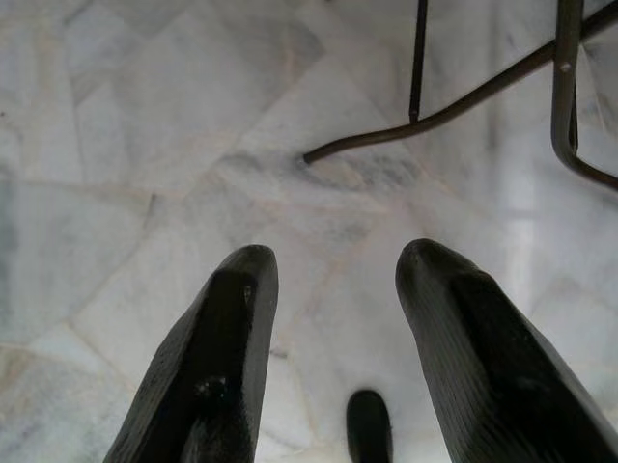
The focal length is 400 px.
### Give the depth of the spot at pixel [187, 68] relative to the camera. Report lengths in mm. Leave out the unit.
865

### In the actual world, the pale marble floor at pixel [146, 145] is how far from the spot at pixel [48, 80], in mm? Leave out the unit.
288

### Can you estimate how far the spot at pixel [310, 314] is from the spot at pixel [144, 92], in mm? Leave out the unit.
602

